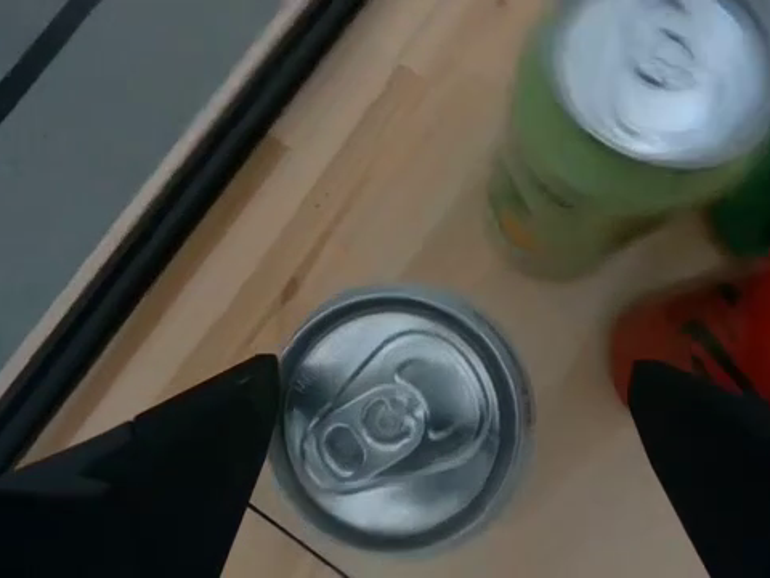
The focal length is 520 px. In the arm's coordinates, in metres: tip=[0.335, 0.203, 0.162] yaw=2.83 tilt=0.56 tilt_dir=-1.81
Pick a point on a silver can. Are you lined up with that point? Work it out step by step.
Silver can: pixel (401, 421)
Where the gripper would land: (461, 384)
Gap right in the image: about -0.012 m
Gap up in the image: about -0.007 m
Image right, in the arm's axes = (cos(yaw), sin(yaw)) = (cos(2.83), sin(2.83)) = (-0.952, 0.307)
Image up, in the arm's axes = (-sin(yaw), cos(yaw)) = (-0.307, -0.952)
Move = gap right * image right + gap up * image up = -0.012 * (-0.952, 0.307) + (-0.007) * (-0.307, -0.952) = (0.014, 0.003) m
Target = tip + move = (0.335, 0.203) + (0.014, 0.003) = (0.349, 0.206) m
Distance to move = sqrt(0.014^2 + 0.003^2) = 0.014 m
Lined up (within 0.02 m)? 0.014 < 0.02, so yes
